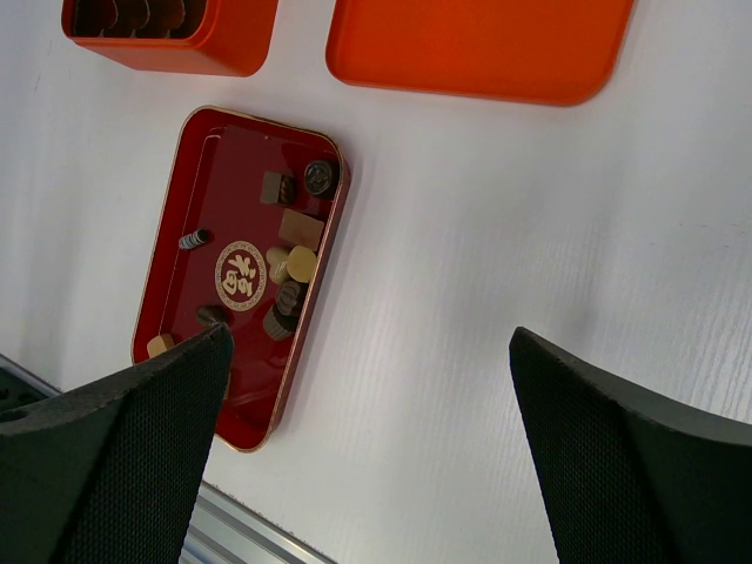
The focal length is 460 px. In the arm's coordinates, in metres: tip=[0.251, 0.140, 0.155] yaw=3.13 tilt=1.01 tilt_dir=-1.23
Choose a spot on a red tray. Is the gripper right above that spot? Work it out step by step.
Red tray: pixel (235, 176)
Where the gripper would land: (488, 321)
Error right in the image ≈ -0.202 m
Error up in the image ≈ 0.111 m
Image right, in the arm's axes = (cos(yaw), sin(yaw)) = (cos(3.13), sin(3.13)) = (-1.000, 0.012)
Image up, in the arm's axes = (-sin(yaw), cos(yaw)) = (-0.012, -1.000)
Move = error right × image right + error up × image up = -0.202 × (-1.000, 0.012) + 0.111 × (-0.012, -1.000) = (0.201, -0.113) m
Goal = tip + move = (0.251, 0.140) + (0.201, -0.113) = (0.452, 0.027) m
Length of the move = √(0.201² + (-0.113)²) = 0.231 m
Lined up (within 0.02 m)? 0.231 ≥ 0.02, so no
